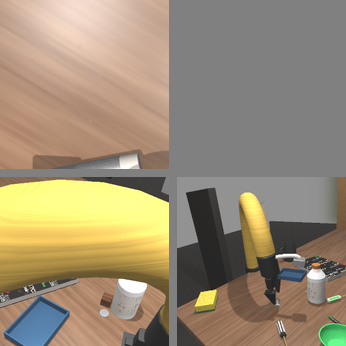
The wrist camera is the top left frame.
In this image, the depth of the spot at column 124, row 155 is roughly 183 mm.
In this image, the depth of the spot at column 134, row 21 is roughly 172 mm.
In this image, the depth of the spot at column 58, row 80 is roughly 187 mm.
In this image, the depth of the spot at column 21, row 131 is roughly 197 mm.
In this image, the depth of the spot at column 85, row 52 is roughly 180 mm.
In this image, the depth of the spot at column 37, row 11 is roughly 180 mm.
